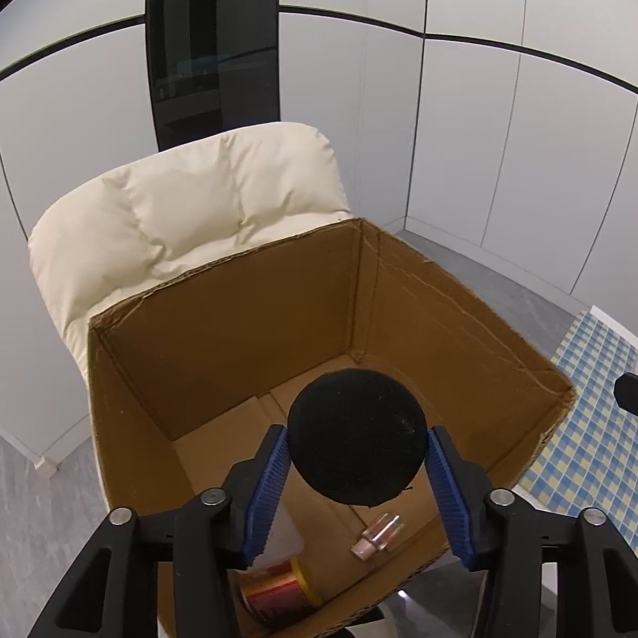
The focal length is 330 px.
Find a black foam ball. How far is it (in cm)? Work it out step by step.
Position in the image: (356, 427)
Edges: (357, 368), (357, 505)
Apparent size = 505 - 368 = 137 px
True size ≈ 5.3 cm
Distance = focal length × true size / apparent size = 330 × 5.3 / 137 = 12.8 cm
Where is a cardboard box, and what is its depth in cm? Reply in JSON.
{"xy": [202, 359], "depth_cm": 31.8}
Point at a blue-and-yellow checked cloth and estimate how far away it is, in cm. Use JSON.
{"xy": [599, 458], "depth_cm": 33.0}
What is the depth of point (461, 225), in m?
1.40
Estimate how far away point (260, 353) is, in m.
0.37
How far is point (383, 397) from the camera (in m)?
0.12
